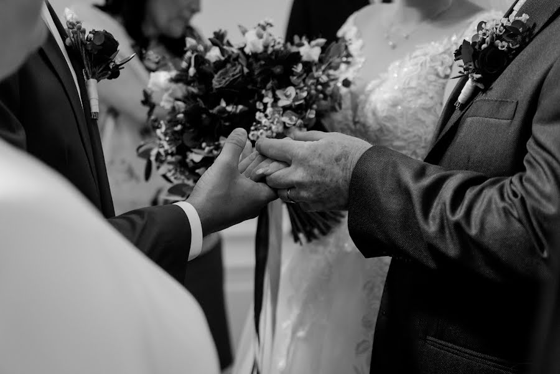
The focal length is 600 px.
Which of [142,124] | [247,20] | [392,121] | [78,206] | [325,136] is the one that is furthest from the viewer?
[247,20]

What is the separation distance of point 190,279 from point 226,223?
1258 mm

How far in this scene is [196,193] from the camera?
4.76 ft

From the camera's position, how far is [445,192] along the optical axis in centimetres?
116

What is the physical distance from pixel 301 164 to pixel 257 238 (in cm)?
37

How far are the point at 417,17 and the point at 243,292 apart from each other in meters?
2.30

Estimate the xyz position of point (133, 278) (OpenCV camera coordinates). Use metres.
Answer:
(-0.17, 0.10, 0.68)

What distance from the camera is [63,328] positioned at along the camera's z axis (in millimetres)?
636

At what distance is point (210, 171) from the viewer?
58.3 inches

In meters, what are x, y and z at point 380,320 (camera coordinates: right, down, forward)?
(0.23, 0.31, 1.38)

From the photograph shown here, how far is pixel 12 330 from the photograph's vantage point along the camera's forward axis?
62 centimetres

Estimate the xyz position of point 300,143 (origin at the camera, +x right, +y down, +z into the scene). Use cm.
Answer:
(5, -11, 147)

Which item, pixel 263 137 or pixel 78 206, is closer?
pixel 78 206

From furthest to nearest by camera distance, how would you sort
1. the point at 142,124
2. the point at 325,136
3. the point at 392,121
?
the point at 142,124 > the point at 392,121 > the point at 325,136

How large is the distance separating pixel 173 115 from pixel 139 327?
1.14 metres

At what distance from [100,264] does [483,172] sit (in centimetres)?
84

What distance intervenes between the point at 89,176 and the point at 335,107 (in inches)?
30.6

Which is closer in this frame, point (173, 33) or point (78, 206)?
point (78, 206)

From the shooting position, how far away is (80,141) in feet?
4.08

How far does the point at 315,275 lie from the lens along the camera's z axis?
189cm

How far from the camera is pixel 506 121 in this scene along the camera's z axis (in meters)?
1.16

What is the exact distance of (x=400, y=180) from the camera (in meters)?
1.22

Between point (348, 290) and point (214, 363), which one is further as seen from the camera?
point (348, 290)
